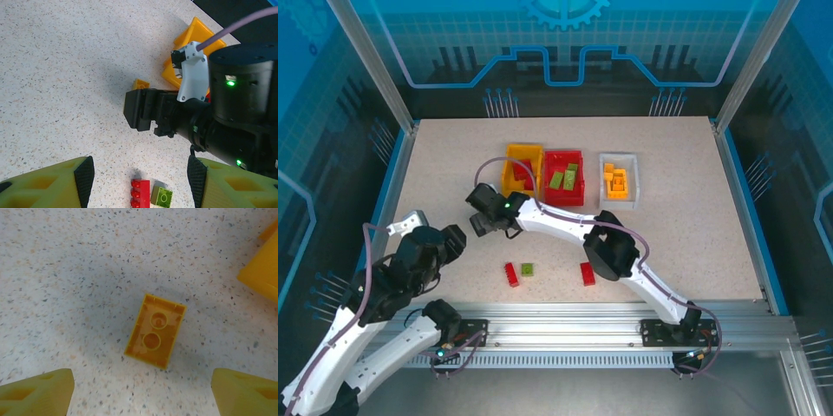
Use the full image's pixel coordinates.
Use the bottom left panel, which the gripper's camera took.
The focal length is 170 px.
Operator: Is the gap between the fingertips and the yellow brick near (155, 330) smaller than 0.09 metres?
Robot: Yes.
